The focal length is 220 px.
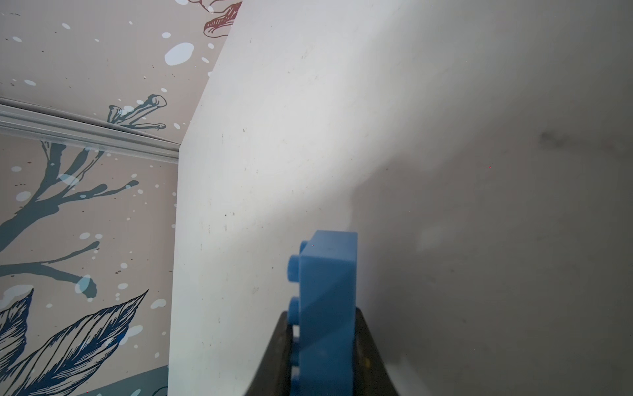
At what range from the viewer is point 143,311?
1.543 ft

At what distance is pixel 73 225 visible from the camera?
1.459 ft

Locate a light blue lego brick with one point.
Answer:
[328,291]

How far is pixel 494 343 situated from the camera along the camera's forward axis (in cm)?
6.8

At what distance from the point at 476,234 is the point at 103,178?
0.680 m

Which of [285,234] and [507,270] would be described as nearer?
[507,270]

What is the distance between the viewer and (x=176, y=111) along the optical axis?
0.501m

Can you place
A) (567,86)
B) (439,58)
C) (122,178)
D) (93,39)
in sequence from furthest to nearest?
(122,178)
(93,39)
(439,58)
(567,86)

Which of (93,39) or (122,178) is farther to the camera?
(122,178)

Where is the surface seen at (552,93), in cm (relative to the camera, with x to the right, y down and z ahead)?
(6.7, -2.7, 6.3)

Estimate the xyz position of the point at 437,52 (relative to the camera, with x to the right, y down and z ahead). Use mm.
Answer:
(49, -52, 88)

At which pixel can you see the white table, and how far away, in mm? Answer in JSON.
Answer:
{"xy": [274, 137], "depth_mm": 180}

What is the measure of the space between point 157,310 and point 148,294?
3.9cm

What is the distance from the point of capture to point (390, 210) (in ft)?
0.319

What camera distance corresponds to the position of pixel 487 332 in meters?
0.069

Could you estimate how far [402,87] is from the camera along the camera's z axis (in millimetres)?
98

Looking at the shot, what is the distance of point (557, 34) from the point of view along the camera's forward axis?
63mm

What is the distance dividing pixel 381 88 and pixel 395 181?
4.3 centimetres

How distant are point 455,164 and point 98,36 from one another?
0.535m
